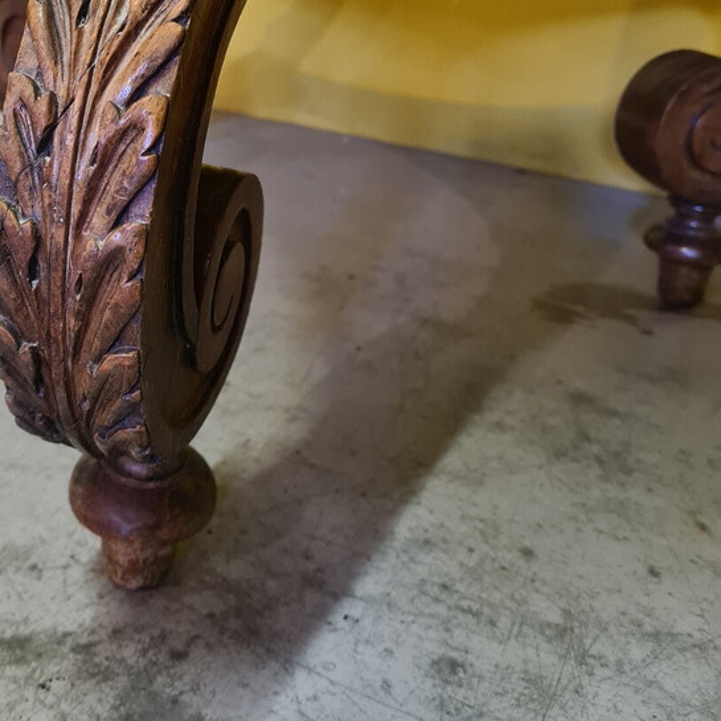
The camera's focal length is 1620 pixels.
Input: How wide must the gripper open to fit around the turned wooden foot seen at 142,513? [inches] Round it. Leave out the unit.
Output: 2
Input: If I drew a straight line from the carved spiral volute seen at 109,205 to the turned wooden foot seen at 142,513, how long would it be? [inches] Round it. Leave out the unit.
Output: 6
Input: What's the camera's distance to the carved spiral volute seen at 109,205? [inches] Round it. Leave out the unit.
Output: 24
